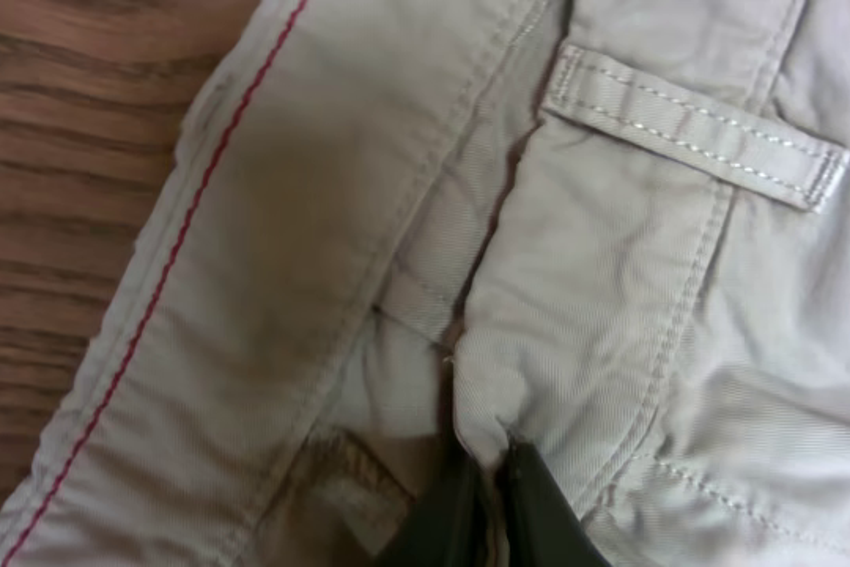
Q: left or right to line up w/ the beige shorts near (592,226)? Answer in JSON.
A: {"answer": "right"}
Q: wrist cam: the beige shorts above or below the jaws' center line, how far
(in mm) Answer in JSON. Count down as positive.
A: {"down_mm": -37}
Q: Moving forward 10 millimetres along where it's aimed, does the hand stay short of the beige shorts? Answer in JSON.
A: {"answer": true}
